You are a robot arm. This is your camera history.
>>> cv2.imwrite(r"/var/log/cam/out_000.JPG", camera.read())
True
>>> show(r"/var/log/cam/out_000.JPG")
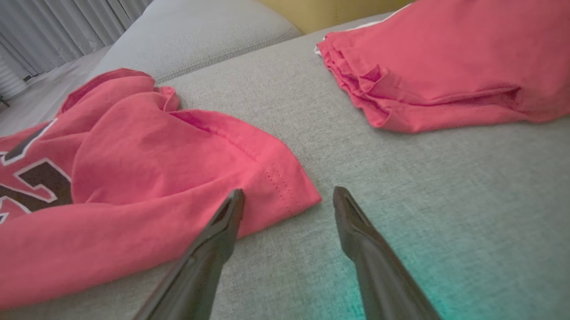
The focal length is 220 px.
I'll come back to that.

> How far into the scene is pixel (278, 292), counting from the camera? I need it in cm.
9.3 cm.
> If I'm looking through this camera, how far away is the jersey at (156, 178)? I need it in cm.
12.3 cm.
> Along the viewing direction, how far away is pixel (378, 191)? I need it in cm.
11.4 cm.
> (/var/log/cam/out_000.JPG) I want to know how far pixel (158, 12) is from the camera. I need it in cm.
86.5 cm.
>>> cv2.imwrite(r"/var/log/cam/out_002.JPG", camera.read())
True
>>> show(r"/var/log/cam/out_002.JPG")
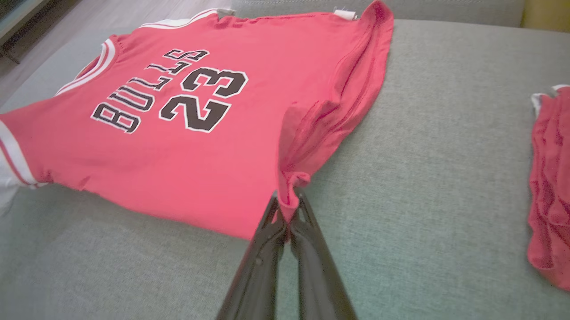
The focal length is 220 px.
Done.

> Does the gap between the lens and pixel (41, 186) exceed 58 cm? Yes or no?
No.
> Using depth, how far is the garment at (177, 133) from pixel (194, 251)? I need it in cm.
11.5 cm.
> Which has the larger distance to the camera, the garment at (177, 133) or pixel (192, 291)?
The garment at (177, 133).
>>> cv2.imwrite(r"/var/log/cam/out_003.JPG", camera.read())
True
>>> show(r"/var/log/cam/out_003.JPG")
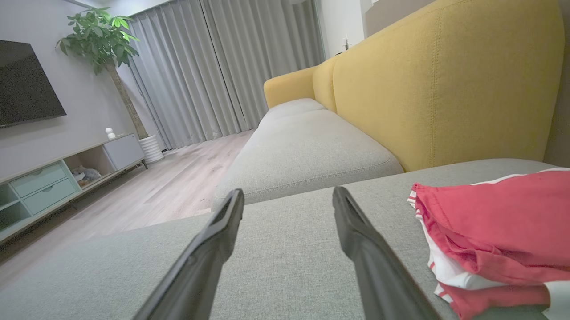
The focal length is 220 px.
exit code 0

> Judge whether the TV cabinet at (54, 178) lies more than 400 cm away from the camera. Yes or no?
No.
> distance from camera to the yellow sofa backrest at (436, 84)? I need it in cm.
45.4 cm.
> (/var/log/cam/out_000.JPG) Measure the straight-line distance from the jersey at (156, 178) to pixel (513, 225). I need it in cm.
17.6 cm.
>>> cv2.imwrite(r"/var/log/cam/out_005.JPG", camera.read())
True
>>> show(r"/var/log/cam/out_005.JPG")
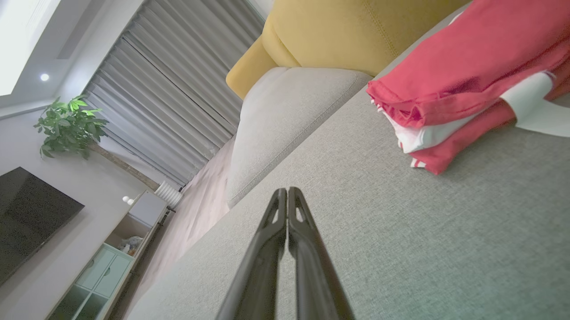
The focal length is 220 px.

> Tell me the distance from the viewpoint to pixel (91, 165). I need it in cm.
286.9 cm.
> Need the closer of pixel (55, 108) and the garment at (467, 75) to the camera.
The garment at (467, 75).
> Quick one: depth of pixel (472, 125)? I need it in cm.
15.0 cm.
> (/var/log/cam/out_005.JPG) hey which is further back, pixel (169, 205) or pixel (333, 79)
Pixel (169, 205).
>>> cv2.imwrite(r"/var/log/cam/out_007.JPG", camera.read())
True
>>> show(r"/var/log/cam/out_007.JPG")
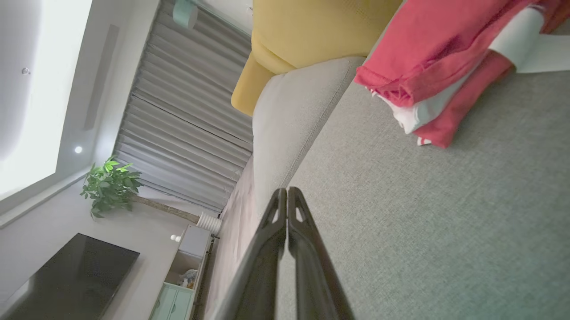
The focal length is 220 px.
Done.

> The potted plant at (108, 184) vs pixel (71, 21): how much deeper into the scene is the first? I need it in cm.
62.3 cm.
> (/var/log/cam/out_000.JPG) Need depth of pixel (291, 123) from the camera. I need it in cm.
15.9 cm.
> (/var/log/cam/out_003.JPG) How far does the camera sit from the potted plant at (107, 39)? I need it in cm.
249.2 cm.
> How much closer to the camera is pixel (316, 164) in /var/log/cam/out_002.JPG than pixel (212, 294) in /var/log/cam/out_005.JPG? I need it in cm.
11.3 cm.
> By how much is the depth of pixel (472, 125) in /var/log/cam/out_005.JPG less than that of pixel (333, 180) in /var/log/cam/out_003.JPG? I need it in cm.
42.4 cm.
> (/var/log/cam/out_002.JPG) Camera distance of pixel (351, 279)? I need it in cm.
15.2 cm.
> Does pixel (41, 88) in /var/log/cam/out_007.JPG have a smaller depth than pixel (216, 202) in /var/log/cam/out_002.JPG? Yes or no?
No.
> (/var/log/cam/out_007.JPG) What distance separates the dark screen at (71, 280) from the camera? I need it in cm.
203.4 cm.
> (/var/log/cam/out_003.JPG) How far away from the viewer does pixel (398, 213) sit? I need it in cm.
29.6 cm.
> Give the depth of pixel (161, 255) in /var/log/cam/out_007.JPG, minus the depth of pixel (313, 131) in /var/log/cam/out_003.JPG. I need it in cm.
193.1 cm.
